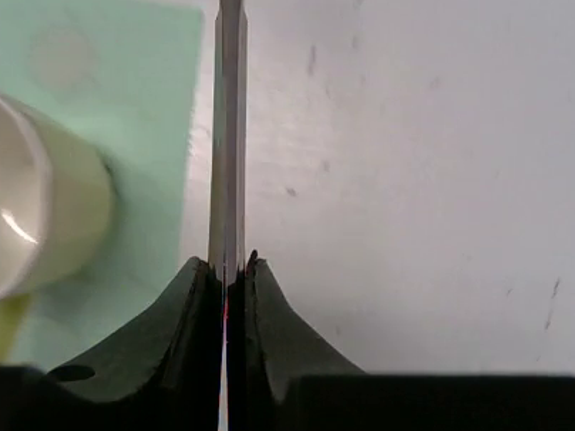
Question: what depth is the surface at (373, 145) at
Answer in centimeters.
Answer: around 30.1cm

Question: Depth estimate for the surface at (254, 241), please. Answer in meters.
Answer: around 0.297m

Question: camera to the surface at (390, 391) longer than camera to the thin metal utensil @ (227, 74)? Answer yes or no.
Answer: no

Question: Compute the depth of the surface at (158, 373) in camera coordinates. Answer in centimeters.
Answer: around 7.5cm

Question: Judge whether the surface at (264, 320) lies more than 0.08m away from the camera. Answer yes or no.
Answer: yes

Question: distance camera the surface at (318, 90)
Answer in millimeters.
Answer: around 301mm

